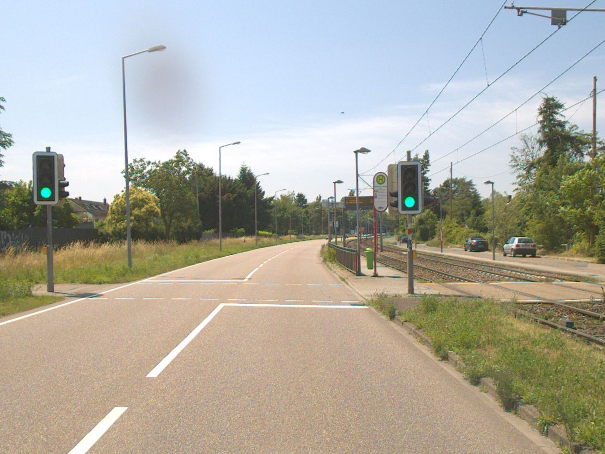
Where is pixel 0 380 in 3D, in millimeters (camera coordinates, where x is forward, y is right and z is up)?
(7513, -3155, -1530)

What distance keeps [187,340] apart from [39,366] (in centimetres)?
245

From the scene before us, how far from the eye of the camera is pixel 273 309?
15.1 meters

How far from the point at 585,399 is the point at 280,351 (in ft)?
14.7

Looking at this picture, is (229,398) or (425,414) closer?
(425,414)

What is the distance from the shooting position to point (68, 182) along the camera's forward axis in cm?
1984

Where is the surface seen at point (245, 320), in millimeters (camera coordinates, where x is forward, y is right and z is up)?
(13202, -1030, -1627)

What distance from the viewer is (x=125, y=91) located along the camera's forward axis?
28831 millimetres

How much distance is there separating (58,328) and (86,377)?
181 inches

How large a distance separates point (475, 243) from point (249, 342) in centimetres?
6271

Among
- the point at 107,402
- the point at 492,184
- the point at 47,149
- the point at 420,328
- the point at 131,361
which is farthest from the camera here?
the point at 492,184

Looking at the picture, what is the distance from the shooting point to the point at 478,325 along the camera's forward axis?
1002cm

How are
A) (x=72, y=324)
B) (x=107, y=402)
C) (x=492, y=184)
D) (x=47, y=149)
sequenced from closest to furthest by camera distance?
(x=107, y=402) → (x=72, y=324) → (x=47, y=149) → (x=492, y=184)

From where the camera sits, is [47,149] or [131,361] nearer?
[131,361]

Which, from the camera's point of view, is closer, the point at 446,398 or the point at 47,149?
the point at 446,398

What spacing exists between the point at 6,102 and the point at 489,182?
29540mm

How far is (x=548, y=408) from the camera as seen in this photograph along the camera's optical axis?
595cm

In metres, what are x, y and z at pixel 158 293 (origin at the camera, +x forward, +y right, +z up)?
(19.30, -3.86, -1.69)

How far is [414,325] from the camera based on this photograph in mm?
11932

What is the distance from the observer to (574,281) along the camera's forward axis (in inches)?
918

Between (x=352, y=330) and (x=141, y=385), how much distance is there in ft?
16.9

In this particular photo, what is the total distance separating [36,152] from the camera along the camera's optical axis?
1926cm

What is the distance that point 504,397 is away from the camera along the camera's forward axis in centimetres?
679
